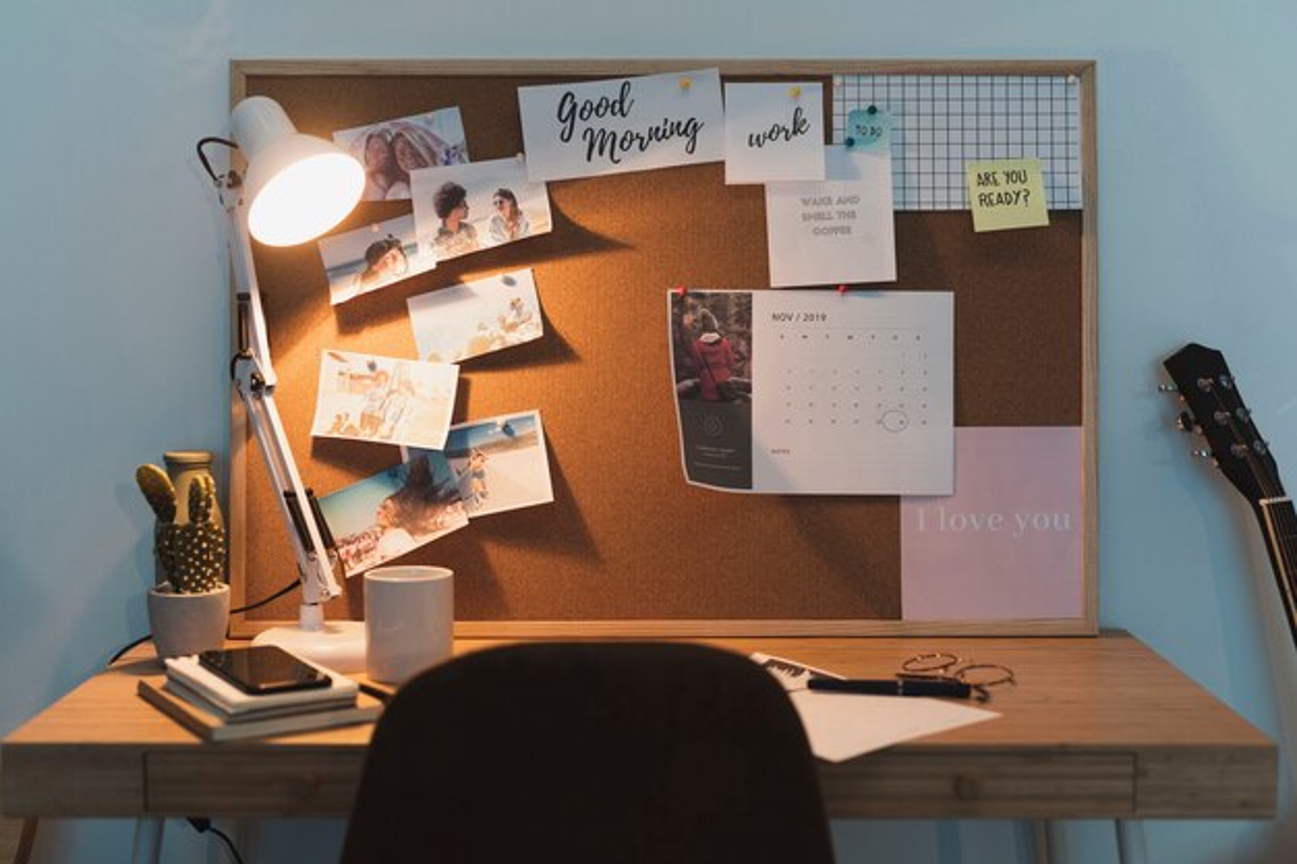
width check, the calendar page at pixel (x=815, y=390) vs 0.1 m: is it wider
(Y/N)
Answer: Y
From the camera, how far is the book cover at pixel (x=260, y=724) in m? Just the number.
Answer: 1.81
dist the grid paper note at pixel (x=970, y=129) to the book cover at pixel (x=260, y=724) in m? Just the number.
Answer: 0.95
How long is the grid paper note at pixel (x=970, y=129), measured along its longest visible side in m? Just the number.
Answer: 0.26
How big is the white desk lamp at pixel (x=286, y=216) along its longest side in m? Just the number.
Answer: 0.56
